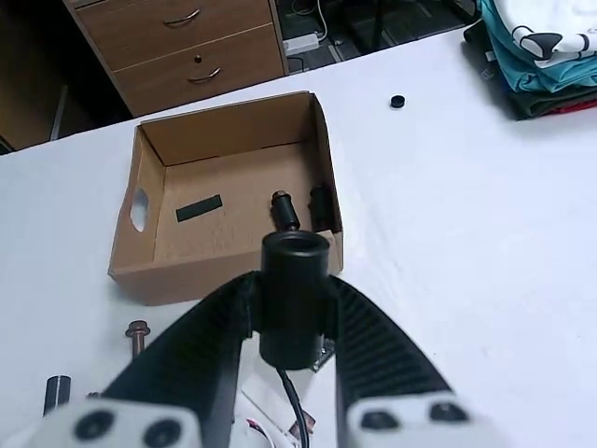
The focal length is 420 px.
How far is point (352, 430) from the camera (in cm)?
7.4
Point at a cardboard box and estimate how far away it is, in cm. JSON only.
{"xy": [245, 151], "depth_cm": 50.0}
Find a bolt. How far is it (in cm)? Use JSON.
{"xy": [137, 330], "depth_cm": 36.4}
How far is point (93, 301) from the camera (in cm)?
40.9
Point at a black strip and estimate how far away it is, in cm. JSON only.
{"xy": [193, 210], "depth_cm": 45.6}
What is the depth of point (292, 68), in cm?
233.2
